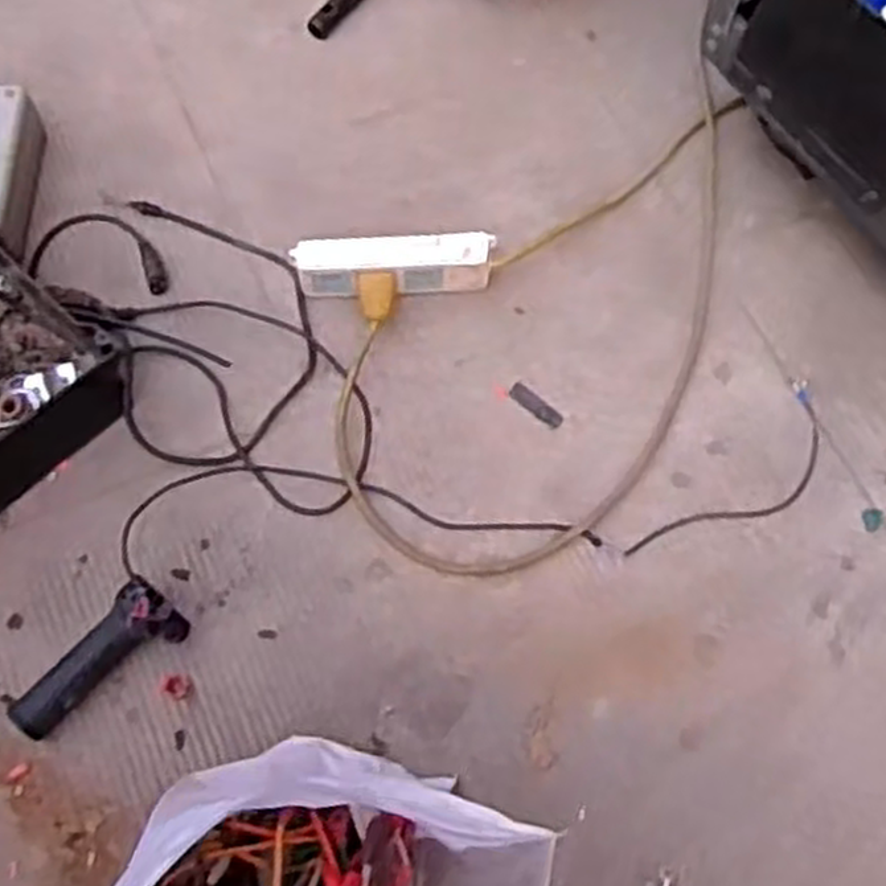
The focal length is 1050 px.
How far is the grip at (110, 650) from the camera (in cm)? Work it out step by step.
Endpoints: (166, 598), (27, 737)
True span ≈ 14.9 cm
Span in the image = √((166 − 27)² + (737 − 598)²) = 197 px
Distance from the camera = focal length × true span / span in the image = 1050 × 14.9 / 197 = 79.4 cm
